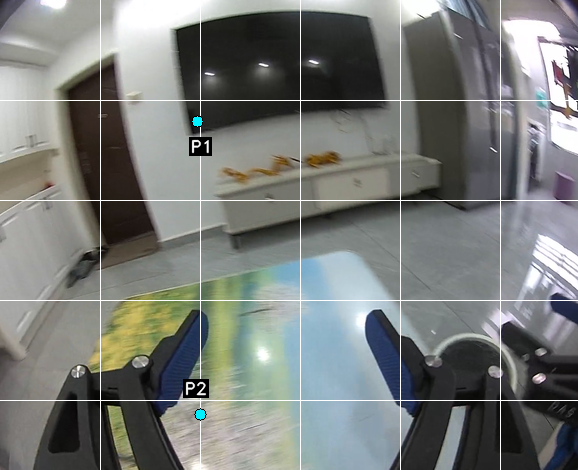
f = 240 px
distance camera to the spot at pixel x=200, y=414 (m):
0.23
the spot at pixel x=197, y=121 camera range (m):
1.44
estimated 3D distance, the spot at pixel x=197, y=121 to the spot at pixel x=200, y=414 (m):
1.66
